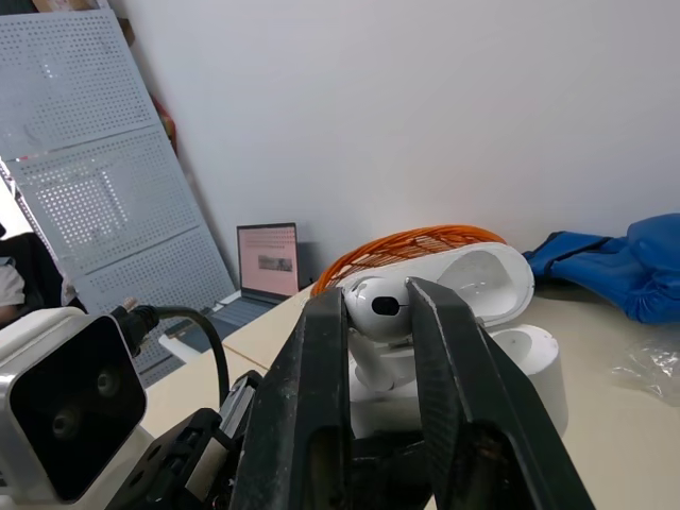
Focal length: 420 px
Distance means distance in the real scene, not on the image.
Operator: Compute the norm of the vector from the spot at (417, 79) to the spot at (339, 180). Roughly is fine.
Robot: 28 centimeters.
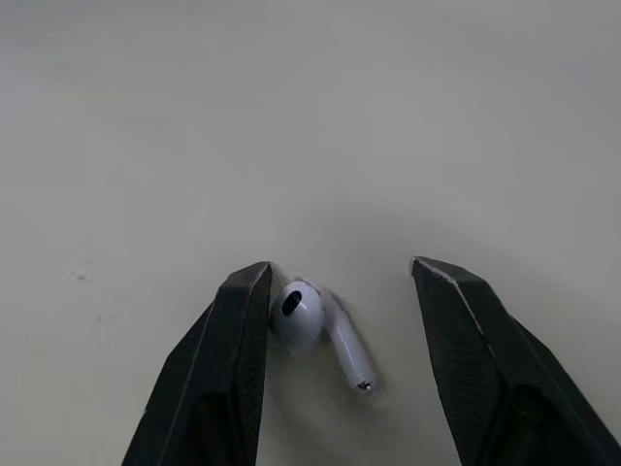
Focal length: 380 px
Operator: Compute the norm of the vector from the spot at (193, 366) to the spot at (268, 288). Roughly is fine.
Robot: 4 centimeters.
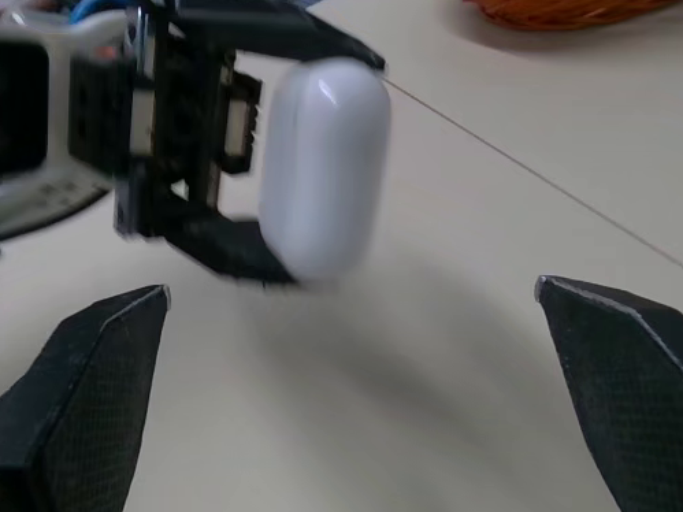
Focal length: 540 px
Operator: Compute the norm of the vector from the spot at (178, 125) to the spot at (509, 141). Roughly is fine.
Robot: 26 centimeters.
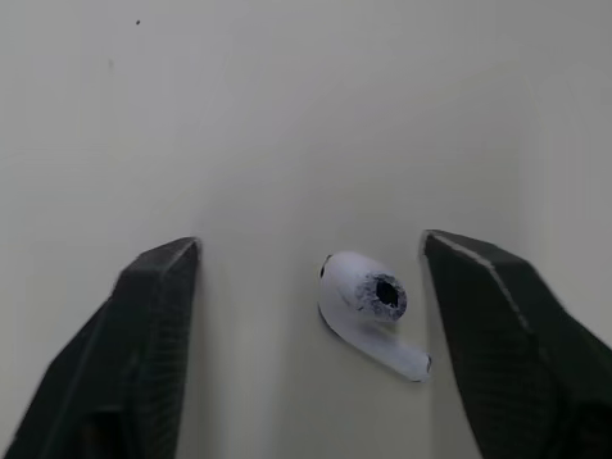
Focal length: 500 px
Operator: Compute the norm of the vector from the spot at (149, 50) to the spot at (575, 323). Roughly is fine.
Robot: 10 centimeters.
